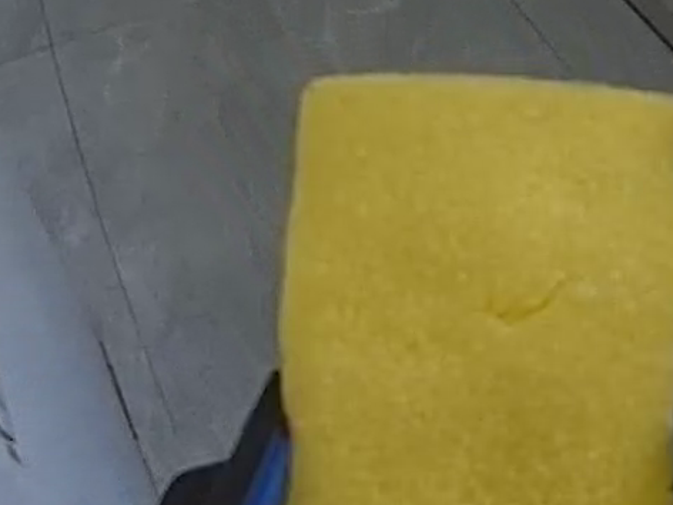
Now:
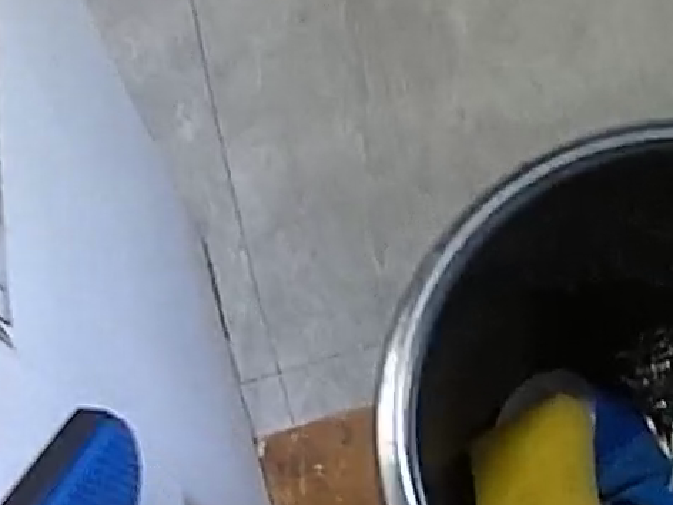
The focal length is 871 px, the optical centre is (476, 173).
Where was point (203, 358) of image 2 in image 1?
[128, 461]
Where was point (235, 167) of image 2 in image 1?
[126, 270]
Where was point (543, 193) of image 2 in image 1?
hidden
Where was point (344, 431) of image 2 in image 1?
out of view
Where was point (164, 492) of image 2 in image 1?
out of view
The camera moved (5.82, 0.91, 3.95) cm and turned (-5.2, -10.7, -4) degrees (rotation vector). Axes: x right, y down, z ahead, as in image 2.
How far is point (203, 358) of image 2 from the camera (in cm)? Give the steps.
Same point in image 1: (128, 461)
Lens distortion: too large to triangulate
Depth ≈ 78.8 cm
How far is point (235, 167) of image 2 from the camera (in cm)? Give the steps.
Same point in image 1: (126, 270)
Lens distortion: too large to triangulate
Depth ≈ 112.7 cm
